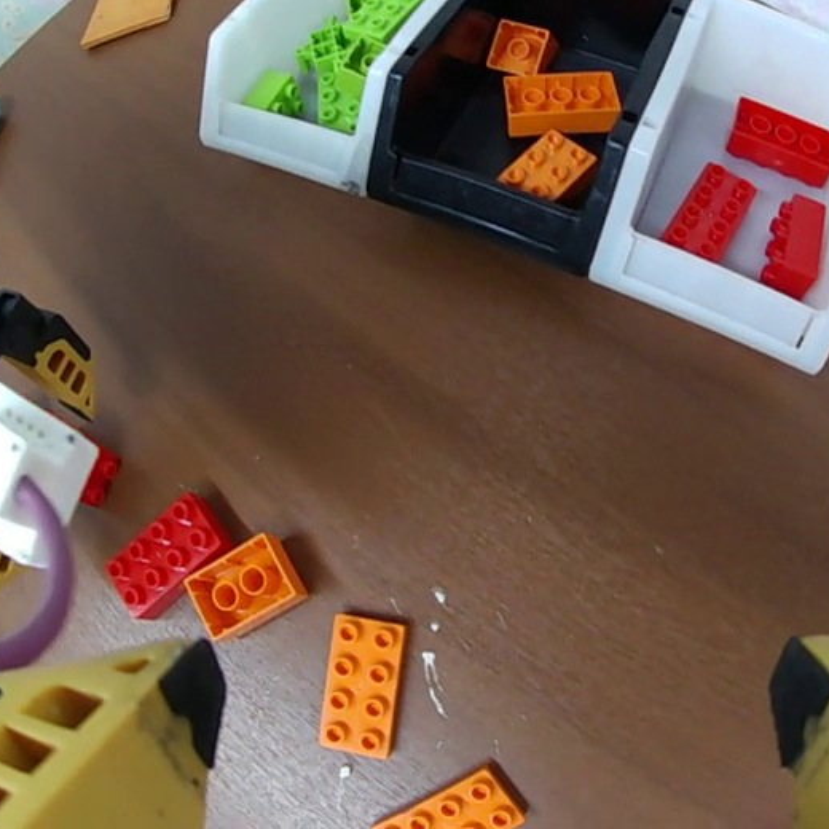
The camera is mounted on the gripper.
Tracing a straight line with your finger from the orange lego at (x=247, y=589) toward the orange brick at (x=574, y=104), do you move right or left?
Right.
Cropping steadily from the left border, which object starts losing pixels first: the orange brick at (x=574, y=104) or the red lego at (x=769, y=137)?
The orange brick.
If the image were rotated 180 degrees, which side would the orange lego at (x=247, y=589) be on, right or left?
Right.
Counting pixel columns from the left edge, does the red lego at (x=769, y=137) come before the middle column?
No.
